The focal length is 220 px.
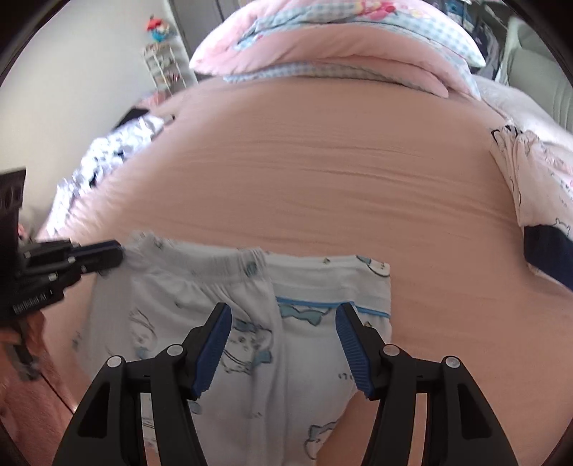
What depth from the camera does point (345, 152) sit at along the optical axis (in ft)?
0.82

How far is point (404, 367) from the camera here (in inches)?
2.43

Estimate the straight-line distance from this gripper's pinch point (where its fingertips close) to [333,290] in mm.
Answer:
31

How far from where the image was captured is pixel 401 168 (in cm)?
21.9

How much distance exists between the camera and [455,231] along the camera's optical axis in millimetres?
160

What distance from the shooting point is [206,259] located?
0.15 metres

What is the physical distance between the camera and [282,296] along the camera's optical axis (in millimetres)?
137

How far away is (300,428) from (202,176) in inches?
11.89

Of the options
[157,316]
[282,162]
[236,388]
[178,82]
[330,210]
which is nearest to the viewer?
[236,388]

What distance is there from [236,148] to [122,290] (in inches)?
10.00

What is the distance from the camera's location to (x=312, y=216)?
0.20 meters

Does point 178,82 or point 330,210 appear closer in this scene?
point 330,210

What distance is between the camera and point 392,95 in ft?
1.21

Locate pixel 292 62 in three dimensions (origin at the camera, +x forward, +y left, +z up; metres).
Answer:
(0.506, -0.020, 0.585)

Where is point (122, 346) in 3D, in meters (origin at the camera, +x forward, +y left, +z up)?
(0.133, 0.136, -0.080)

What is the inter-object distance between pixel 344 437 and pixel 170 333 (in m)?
0.14

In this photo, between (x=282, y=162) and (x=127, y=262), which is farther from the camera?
(x=282, y=162)

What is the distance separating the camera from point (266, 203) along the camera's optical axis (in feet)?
0.73

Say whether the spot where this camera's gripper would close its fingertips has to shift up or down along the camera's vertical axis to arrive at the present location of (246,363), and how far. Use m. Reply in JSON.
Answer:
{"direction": "down", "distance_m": 0.029}

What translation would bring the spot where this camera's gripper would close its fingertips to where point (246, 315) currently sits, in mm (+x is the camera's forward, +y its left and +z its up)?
(2, 25, -4)

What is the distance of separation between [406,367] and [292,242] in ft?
0.46

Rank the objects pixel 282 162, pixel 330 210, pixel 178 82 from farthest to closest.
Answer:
pixel 178 82
pixel 282 162
pixel 330 210

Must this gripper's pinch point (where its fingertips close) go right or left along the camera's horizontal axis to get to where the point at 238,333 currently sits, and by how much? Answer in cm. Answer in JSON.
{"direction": "left", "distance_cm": 3.1}

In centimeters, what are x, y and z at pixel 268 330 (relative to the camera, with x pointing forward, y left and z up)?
(12.4, 1.0, -4.7)

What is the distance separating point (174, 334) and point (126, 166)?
504 millimetres

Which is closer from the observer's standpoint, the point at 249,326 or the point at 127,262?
the point at 249,326

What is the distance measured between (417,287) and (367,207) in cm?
8.8
